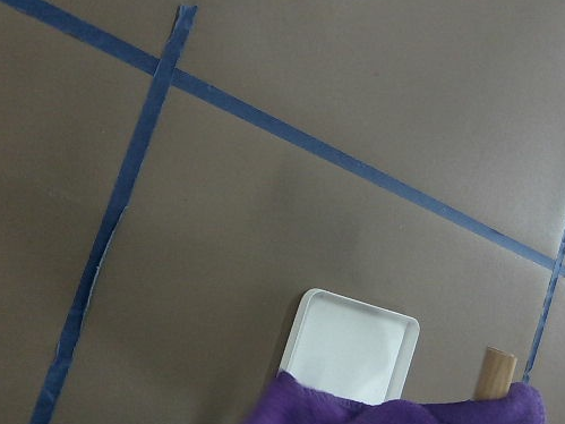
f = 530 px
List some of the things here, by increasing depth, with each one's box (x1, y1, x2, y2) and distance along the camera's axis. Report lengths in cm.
1. wooden block: [473, 347, 516, 400], 25.5 cm
2. white square tray: [280, 289, 419, 405], 36.9 cm

